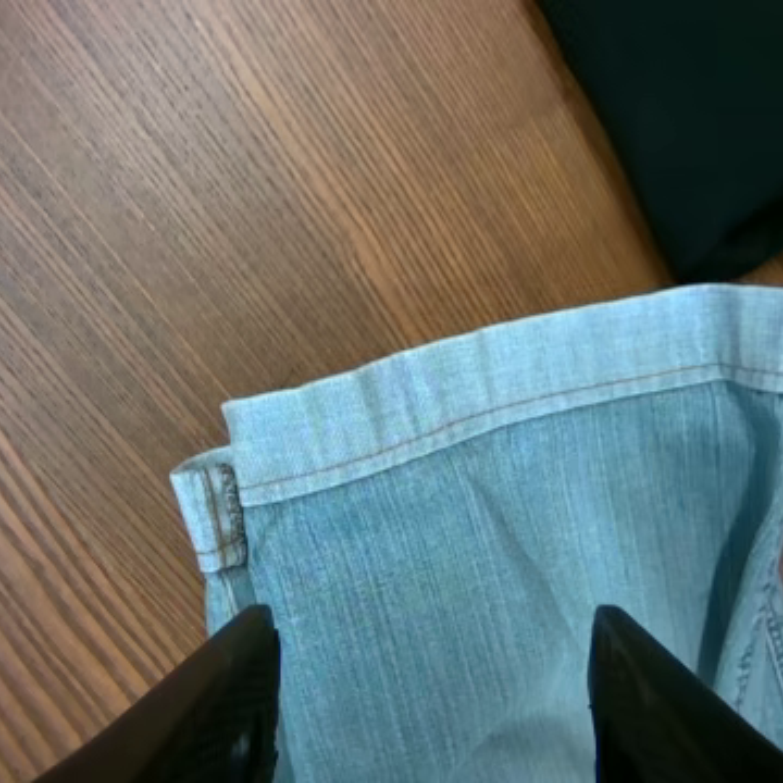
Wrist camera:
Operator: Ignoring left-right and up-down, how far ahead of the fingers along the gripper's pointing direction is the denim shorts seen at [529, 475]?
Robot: 14.6cm
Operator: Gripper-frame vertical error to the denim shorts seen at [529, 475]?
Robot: 6.7cm down
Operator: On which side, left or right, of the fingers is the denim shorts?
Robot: right
